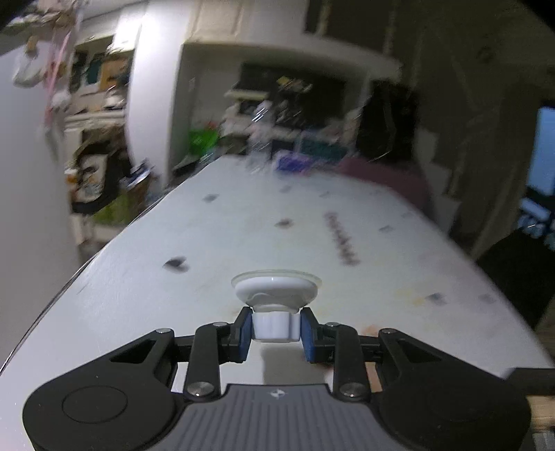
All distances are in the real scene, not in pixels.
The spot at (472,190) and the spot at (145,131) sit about 3.20 m from each other.
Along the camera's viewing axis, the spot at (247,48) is 1.49 m out.
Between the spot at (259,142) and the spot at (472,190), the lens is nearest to the spot at (259,142).
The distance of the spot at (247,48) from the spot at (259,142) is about 1.43 m.
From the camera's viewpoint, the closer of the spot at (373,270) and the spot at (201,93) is the spot at (373,270).
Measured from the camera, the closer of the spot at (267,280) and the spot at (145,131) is the spot at (267,280).
